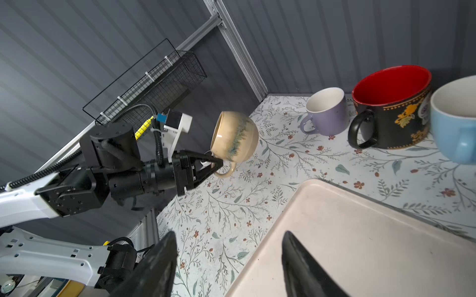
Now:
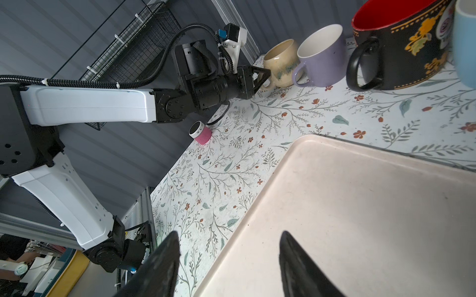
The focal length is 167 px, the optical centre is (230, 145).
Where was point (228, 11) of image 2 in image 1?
[243, 57]
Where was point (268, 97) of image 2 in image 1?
[276, 136]
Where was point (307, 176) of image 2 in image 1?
[313, 218]
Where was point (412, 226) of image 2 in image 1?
[405, 276]
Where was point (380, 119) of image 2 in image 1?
[376, 174]
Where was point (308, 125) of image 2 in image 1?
[313, 170]
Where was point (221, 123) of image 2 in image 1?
hidden
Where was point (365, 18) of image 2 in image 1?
[363, 93]
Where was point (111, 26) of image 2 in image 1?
[142, 64]
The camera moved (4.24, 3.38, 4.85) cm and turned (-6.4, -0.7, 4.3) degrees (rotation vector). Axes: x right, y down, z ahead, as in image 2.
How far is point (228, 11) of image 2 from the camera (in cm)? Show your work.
In image 1: (243, 57)
Lens distortion: small, but non-square pixels can throw off triangulation
Depth ≈ 65.8 cm
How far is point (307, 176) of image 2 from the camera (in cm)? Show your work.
In image 1: (313, 218)
Lens distortion: small, but non-square pixels can throw off triangulation
Depth ≈ 29.2 cm
